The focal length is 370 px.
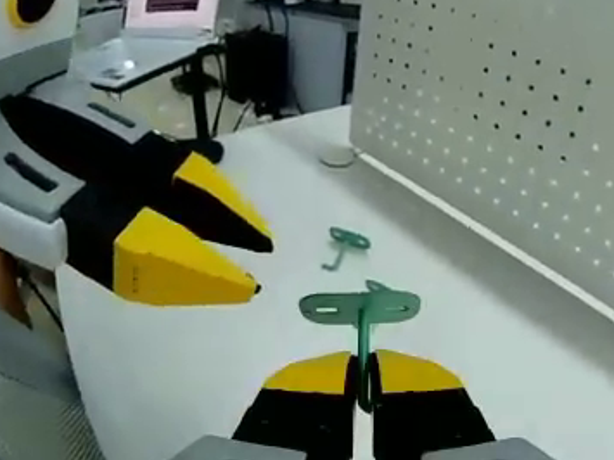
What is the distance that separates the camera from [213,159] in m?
0.488

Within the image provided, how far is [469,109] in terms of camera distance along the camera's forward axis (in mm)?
335

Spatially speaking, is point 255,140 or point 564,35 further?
point 255,140

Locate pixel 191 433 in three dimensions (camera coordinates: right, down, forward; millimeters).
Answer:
(-86, 144, 221)

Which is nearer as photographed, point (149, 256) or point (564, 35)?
point (149, 256)

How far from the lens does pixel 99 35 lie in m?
2.968

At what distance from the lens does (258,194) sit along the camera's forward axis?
0.440 meters

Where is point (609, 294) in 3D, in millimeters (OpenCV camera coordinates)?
(293, 77, 268)

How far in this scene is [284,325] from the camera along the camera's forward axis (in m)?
0.297

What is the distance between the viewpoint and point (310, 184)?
46.0 centimetres

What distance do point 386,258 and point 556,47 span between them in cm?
25.9

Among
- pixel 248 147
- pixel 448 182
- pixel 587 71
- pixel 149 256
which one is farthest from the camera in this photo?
pixel 248 147

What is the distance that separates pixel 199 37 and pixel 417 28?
1.544ft

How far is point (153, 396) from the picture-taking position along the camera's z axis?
0.786 feet

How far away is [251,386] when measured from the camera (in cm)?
25.4

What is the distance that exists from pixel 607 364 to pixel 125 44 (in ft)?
3.175

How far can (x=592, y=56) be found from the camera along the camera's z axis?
20.4cm

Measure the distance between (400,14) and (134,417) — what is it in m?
0.468

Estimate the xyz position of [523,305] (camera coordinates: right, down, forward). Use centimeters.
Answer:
(20.2, 7.9, 30.1)

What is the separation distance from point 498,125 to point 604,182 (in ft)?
0.398

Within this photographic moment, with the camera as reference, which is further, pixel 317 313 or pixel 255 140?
pixel 255 140

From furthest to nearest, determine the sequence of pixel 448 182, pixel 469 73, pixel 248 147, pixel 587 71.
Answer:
pixel 248 147 > pixel 448 182 > pixel 469 73 > pixel 587 71

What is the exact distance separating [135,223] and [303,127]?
1.691 feet
